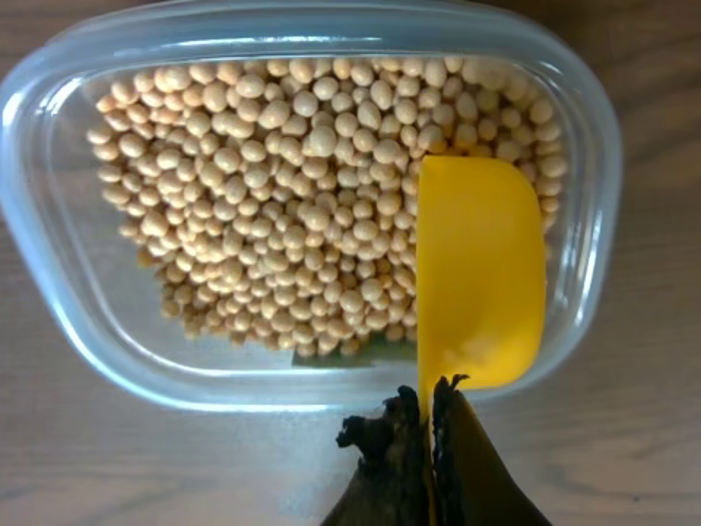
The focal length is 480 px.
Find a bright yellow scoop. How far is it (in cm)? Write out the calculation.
Pixel: (481, 238)
Opposite edges: (416, 279), (544, 279)
Size in the image = 544 − 416 = 128 px
Actual size ≈ 3.1 cm
Depth = focal length × actual size / size in the image = 480 × 3.1 / 128 = 11.6 cm
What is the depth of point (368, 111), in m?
0.13
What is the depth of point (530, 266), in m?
0.11
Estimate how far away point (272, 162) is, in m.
0.14
